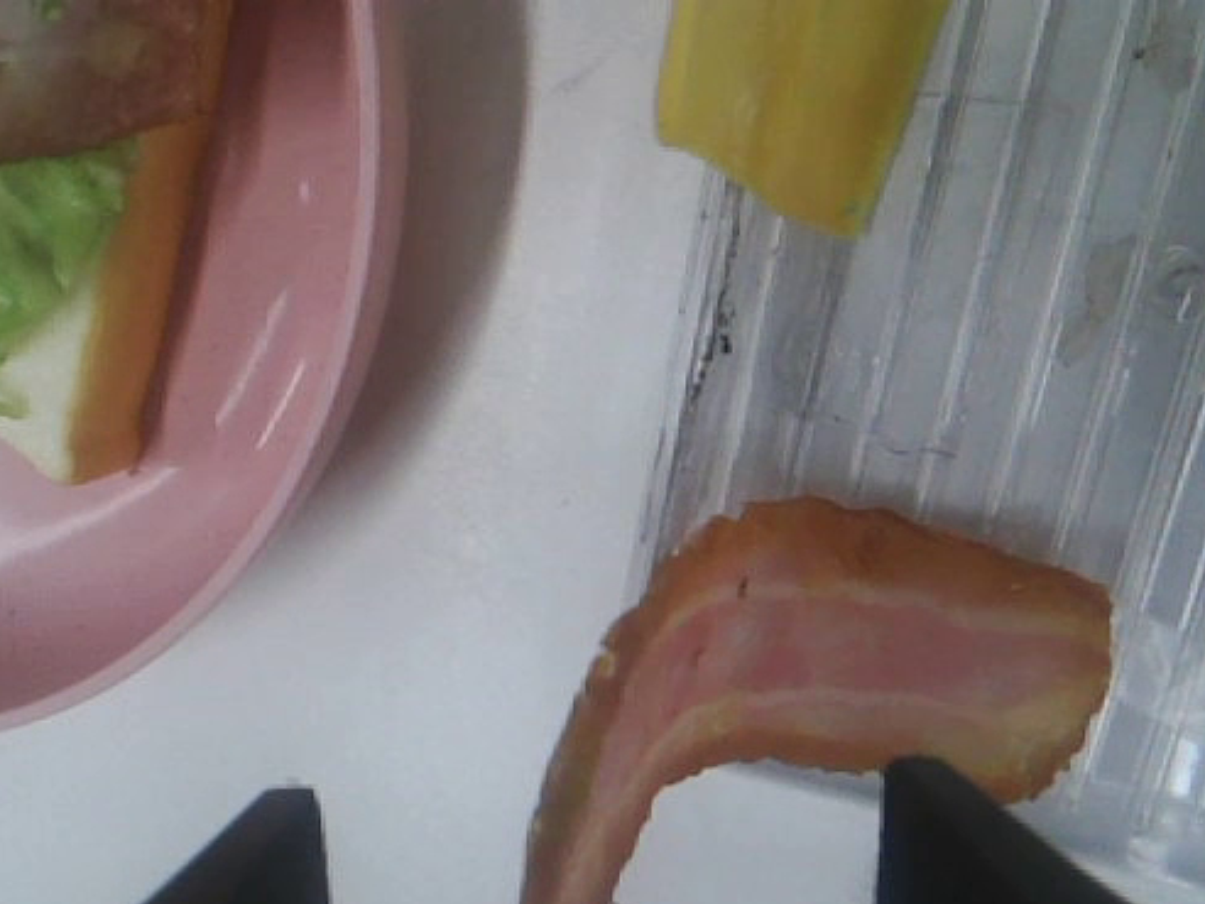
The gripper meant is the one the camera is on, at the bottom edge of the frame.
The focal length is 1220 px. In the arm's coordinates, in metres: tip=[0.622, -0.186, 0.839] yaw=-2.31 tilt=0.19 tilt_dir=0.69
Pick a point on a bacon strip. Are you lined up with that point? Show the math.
Bacon strip: pixel (816, 635)
Where the gripper would land: (614, 745)
Offset right in the picture ≈ 0.025 m
Offset up in the picture ≈ -0.008 m, after correcting for the viewing angle (in raw pixels, the point is above the landing spot)
Picture right, in the arm's axes = (cos(yaw), sin(yaw)) = (cos(-2.31), sin(-2.31)) = (-0.674, -0.739)
Picture up, in the arm's axes = (-sin(yaw), cos(yaw)) = (0.739, -0.674)
Move = offset right × picture right + offset up × picture up = 0.025 × (-0.674, -0.739) + (-0.008) × (0.739, -0.674) = (-0.023, -0.013) m
New position = tip + move = (0.622, -0.186) + (-0.023, -0.013) = (0.599, -0.199) m
Distance to move = √((-0.023)² + (-0.013)²) = 0.026 m
Lined up (within 0.02 m)? 0.026 ≥ 0.02, so no
